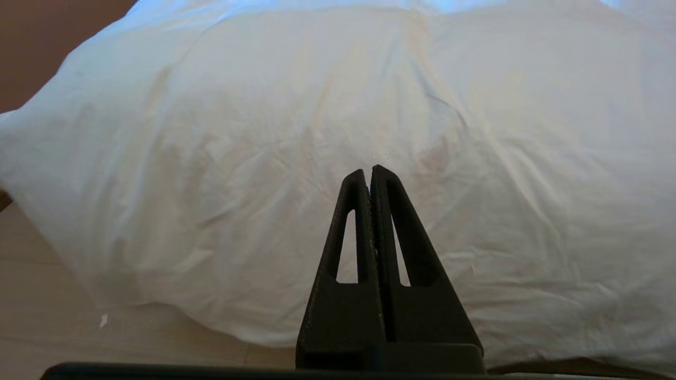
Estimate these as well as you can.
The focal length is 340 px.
Depth-wise, the spot at pixel (367, 84) or the pale floor located at (47, 316): which comes first?
[a] the pale floor located at (47, 316) [b] the spot at pixel (367, 84)
-> [b] the spot at pixel (367, 84)
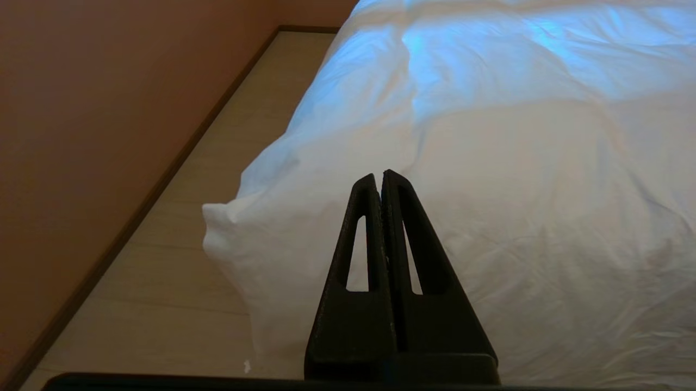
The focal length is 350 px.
Depth-wise, the spot at pixel (22, 331) or the duvet located at (517, 190): which comes first?
[a] the spot at pixel (22, 331) [b] the duvet located at (517, 190)
-> [b] the duvet located at (517, 190)
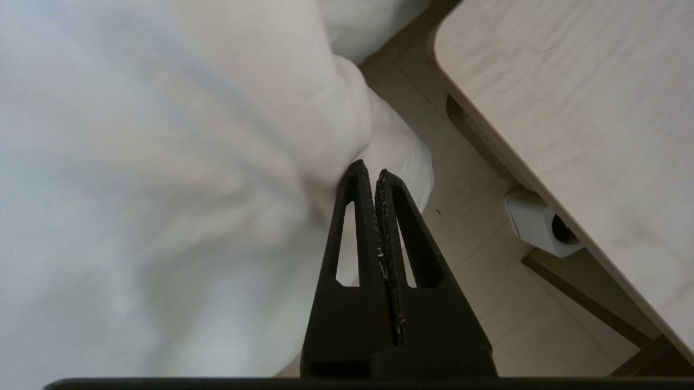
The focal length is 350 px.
Depth-wise, the spot at pixel (498, 305) or the spot at pixel (572, 29): which comes first?
[a] the spot at pixel (572, 29) [b] the spot at pixel (498, 305)
-> [a] the spot at pixel (572, 29)
